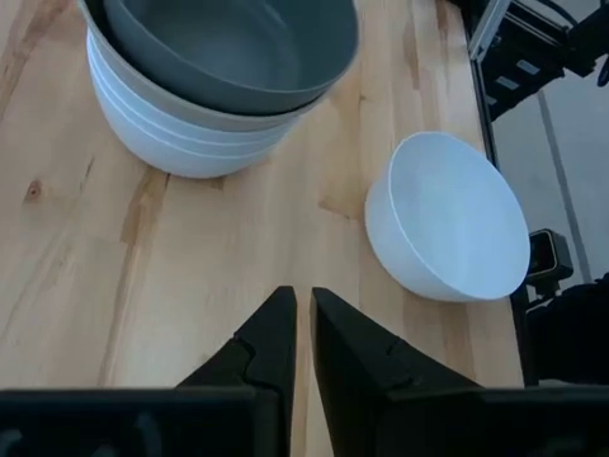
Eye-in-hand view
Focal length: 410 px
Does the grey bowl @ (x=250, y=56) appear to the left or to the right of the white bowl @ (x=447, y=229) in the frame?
left
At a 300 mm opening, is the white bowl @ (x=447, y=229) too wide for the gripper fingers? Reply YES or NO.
NO
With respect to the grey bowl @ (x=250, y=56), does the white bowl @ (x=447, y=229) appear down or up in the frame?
down
